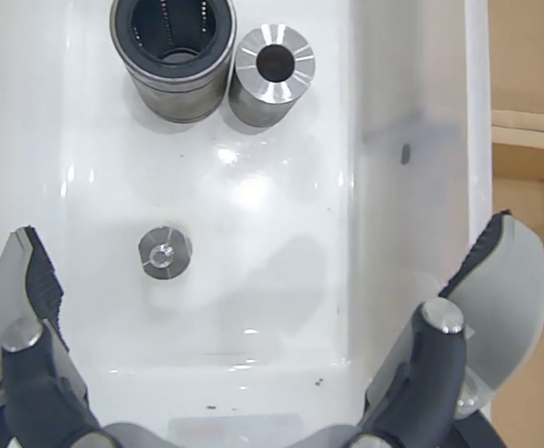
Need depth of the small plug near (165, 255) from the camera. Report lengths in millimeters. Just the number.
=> 168
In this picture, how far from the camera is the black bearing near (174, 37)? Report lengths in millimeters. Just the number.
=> 184
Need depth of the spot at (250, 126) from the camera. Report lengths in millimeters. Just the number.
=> 226
